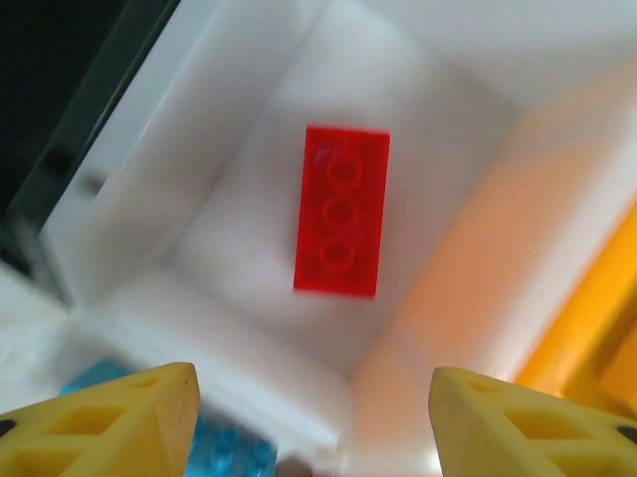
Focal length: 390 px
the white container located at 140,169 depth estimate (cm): 11
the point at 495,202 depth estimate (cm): 15
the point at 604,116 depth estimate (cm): 11
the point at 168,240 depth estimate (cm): 16
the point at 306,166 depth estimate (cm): 15
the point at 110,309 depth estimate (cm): 13
